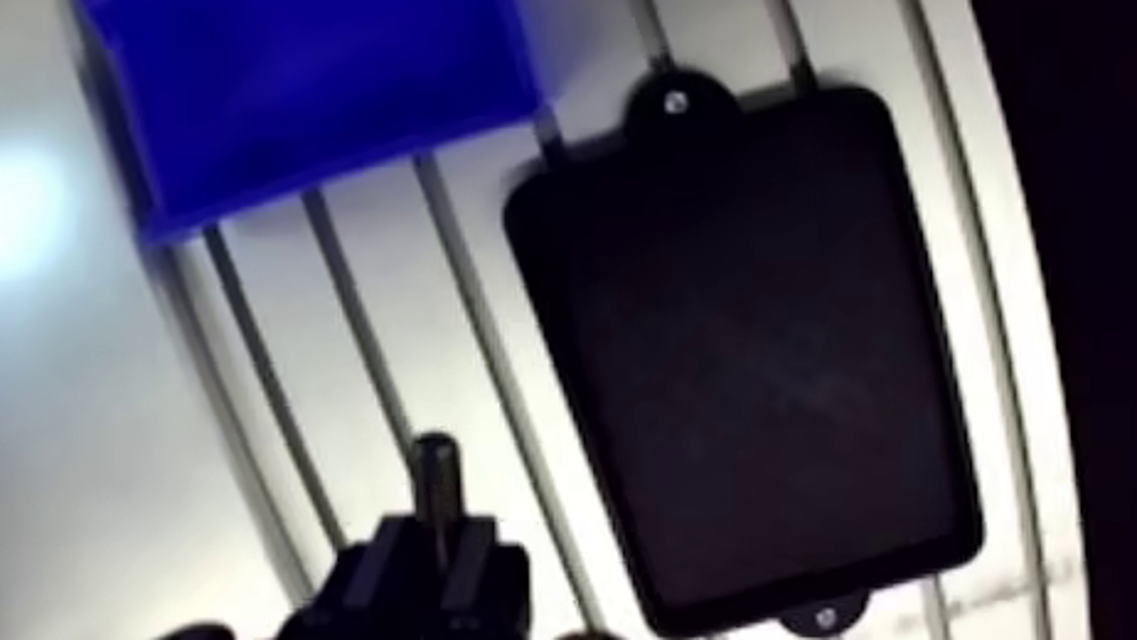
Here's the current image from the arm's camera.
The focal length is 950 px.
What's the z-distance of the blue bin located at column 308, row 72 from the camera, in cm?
33.9 centimetres

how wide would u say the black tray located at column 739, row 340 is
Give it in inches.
5.9 inches

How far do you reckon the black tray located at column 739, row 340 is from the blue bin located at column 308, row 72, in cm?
20.2 centimetres

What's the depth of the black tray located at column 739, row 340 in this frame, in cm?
36.2 centimetres

